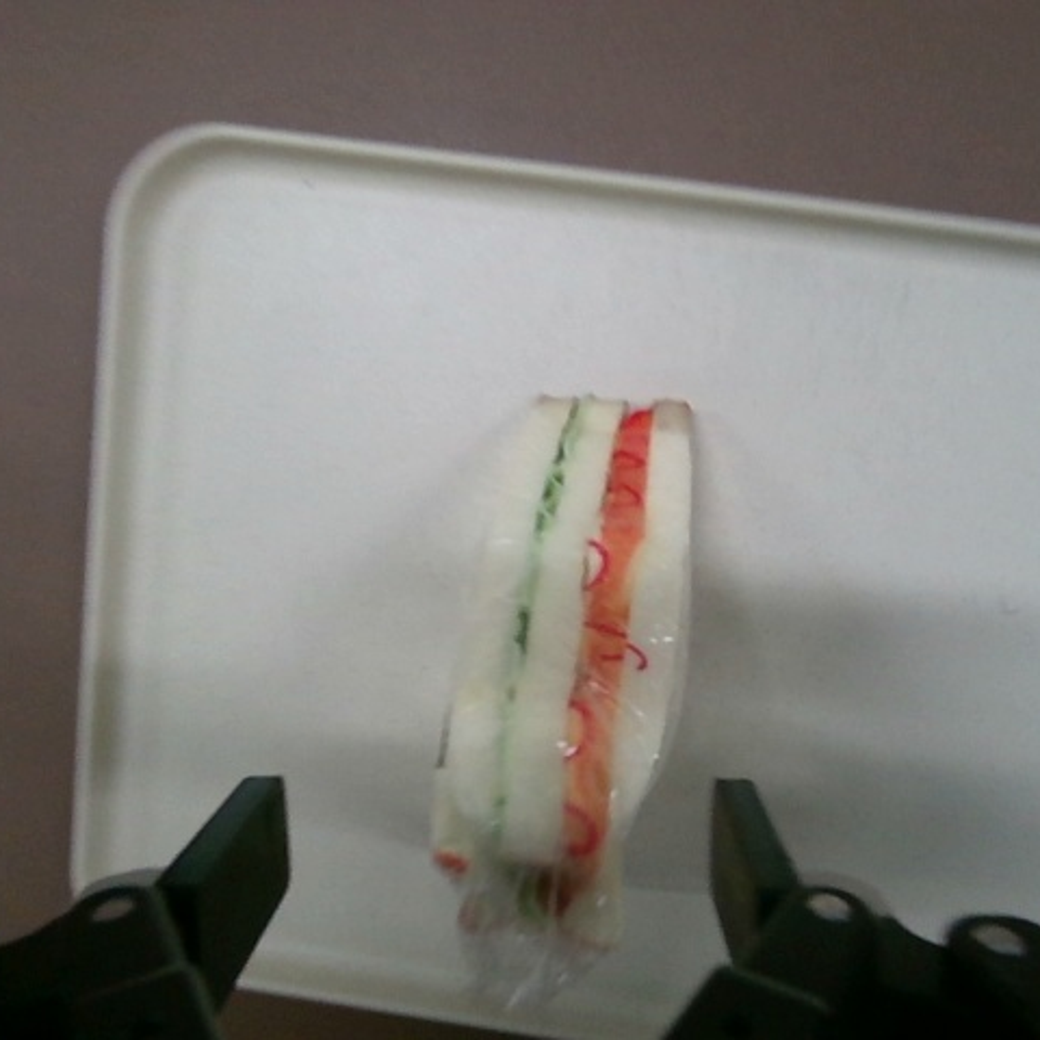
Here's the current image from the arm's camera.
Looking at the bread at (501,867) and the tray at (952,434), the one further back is the tray.
